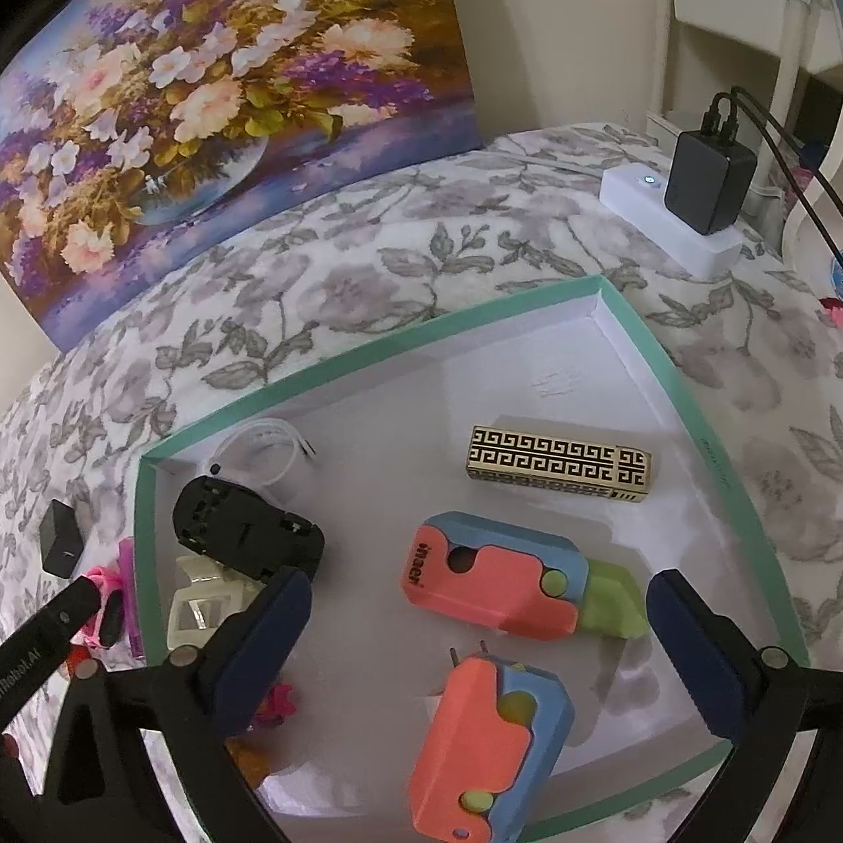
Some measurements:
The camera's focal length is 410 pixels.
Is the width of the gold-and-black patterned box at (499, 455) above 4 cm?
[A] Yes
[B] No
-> [B]
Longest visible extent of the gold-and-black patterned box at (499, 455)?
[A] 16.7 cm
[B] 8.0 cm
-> [B]
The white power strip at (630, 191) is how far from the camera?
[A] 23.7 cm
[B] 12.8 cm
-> [A]
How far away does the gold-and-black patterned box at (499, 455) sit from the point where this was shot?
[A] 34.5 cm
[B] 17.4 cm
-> [B]
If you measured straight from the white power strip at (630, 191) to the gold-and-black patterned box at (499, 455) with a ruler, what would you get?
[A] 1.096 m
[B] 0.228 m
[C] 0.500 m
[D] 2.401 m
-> [B]
